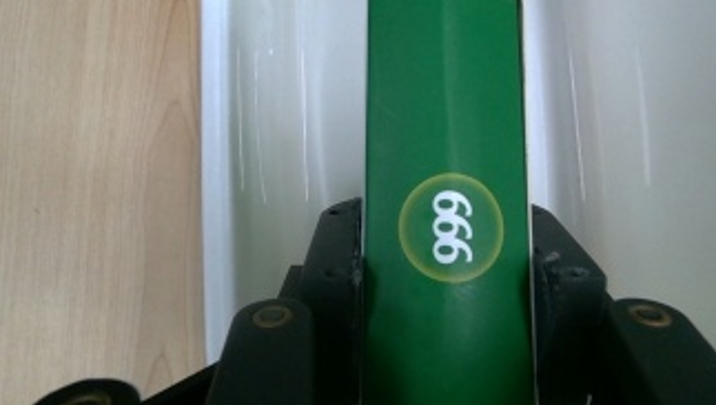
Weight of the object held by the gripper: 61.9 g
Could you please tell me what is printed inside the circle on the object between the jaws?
The number 999 is printed there, turned sideways, though it could also be read as 666.
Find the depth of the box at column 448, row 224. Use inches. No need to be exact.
~3 inches
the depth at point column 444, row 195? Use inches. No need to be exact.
~3 inches
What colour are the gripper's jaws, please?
The gripper's jaws are black.
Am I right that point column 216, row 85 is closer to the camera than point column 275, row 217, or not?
yes
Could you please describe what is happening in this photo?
A black gripper is holding a long green box-like object between its jaws. Behind it is a glossy white tray or container, which rests on a light wooden surface seen at the left.
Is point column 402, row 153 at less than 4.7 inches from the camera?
yes
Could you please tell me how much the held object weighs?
61.9 g
